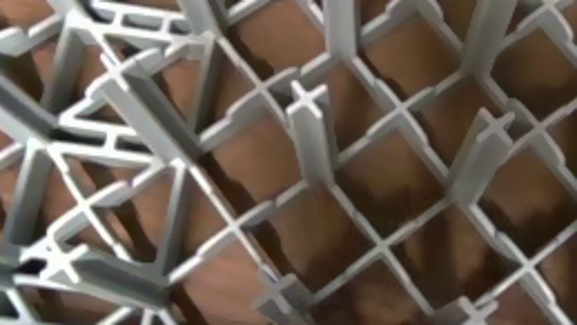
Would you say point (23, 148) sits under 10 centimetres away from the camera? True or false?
false
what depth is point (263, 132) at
about 29.6 centimetres
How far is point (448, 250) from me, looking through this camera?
about 27.5 centimetres
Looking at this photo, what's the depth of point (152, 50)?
about 30.1 centimetres
